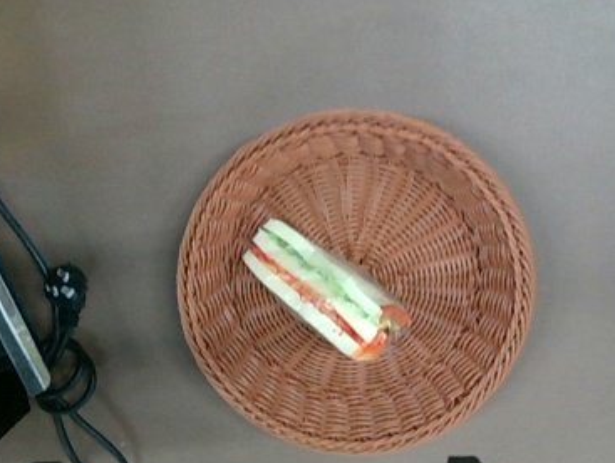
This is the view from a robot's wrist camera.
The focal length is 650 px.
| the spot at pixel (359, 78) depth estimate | 557 mm |
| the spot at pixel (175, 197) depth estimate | 588 mm |
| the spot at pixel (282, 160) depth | 543 mm |
